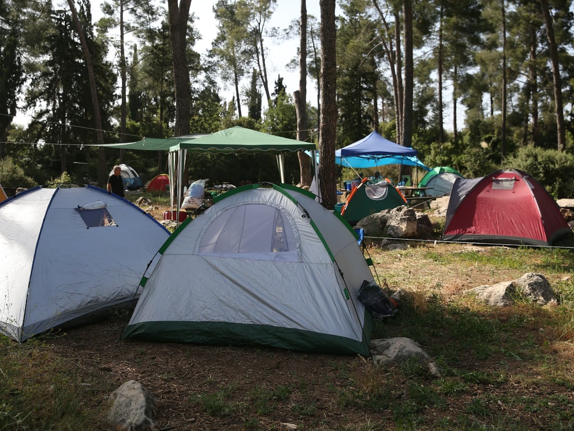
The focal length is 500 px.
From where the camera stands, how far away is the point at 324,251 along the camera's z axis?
4.58 meters

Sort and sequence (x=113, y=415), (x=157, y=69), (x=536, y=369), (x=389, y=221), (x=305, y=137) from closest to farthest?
(x=113, y=415) < (x=536, y=369) < (x=389, y=221) < (x=305, y=137) < (x=157, y=69)

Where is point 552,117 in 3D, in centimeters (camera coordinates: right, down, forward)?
(1464, -541, 2793)

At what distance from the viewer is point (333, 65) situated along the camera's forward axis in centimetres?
1008

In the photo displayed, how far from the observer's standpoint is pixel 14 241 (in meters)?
5.02

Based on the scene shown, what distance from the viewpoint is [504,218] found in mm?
9397

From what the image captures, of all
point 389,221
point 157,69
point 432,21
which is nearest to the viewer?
point 389,221

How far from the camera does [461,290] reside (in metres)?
6.48

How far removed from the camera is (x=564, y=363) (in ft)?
13.7

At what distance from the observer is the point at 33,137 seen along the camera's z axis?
87.0 feet

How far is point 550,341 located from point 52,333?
463cm

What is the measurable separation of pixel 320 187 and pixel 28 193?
6.24m

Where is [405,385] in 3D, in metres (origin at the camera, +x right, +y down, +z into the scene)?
(0.89, 1.27, 3.76)

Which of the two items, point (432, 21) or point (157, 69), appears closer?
point (432, 21)

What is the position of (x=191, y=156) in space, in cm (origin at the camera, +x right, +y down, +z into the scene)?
(-485, -298, 2514)

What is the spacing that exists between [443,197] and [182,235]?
13.6m

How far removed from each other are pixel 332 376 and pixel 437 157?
2643 centimetres

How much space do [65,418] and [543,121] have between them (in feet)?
103

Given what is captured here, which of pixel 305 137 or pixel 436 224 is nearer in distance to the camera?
pixel 436 224

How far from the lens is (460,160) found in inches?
1010

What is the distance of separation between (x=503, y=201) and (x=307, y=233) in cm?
614

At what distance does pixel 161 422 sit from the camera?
3221 millimetres

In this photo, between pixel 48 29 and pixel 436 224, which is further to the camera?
pixel 48 29
